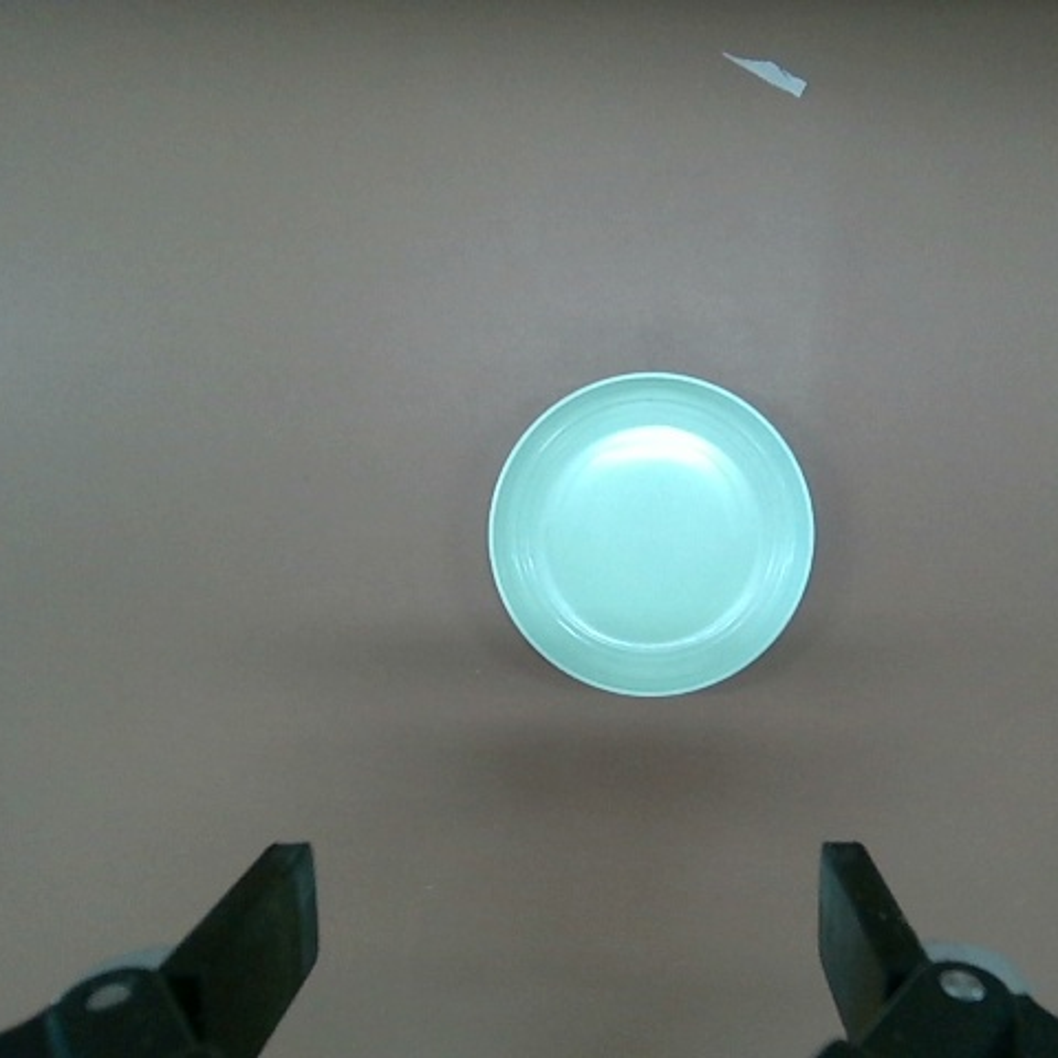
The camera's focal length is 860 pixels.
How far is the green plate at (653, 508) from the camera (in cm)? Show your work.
True span: about 19.8 cm
Edges: (651, 373), (651, 695)
Apparent span = 695 - 373 = 322 px
Depth = focal length * true span / apparent span = 860 * 19.8 / 322 = 52.9 cm
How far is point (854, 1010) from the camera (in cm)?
12.9
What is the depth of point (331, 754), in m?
0.561
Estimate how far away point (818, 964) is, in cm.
56.5
